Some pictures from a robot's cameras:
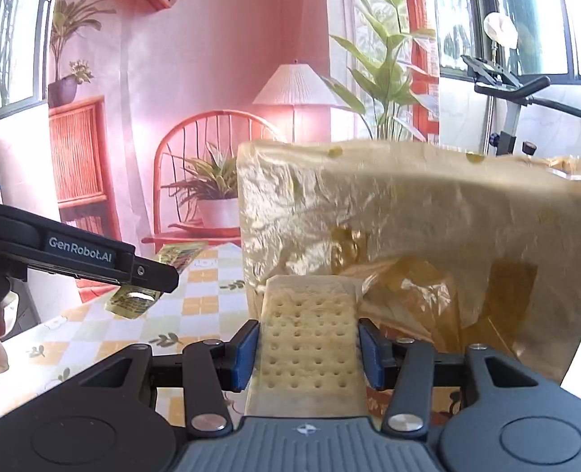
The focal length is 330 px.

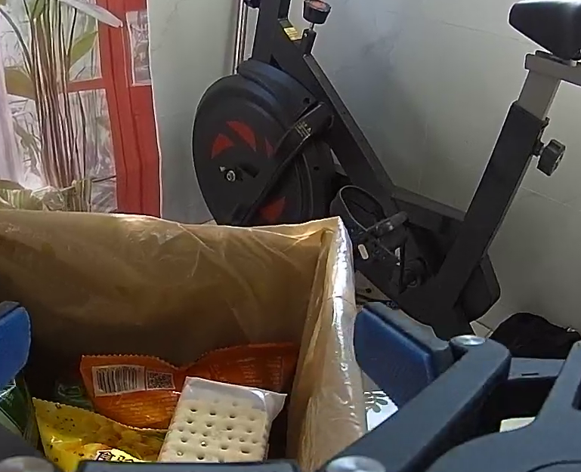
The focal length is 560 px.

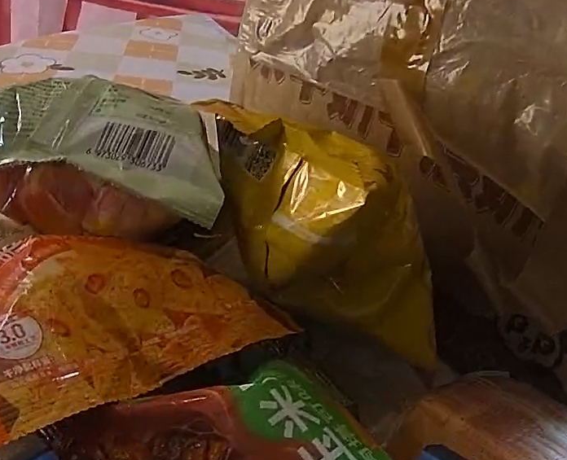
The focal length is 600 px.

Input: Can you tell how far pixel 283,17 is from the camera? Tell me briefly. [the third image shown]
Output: Pixel 283,17 has a depth from the camera of 33.0cm.
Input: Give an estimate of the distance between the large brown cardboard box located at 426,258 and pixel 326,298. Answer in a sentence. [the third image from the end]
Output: distance from the large brown cardboard box located at 426,258 to pixel 326,298 is roughly 8.4cm
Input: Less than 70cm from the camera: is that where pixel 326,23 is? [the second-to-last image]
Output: No
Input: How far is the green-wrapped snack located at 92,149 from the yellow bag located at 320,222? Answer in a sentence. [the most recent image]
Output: The Euclidean distance from the green-wrapped snack located at 92,149 to the yellow bag located at 320,222 measures 10.0cm.
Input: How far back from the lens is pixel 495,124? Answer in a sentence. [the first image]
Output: Seen from the camera, pixel 495,124 lies at a depth of 131.1cm.
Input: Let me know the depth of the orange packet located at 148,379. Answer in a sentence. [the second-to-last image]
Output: From the lens, the orange packet located at 148,379 is about 30.9cm away.
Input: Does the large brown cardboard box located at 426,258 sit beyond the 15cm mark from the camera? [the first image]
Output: Yes
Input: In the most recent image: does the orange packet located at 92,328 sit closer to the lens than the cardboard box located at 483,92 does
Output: Yes
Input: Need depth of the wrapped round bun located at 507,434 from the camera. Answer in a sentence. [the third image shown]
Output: The wrapped round bun located at 507,434 is at a depth of 21.5cm.
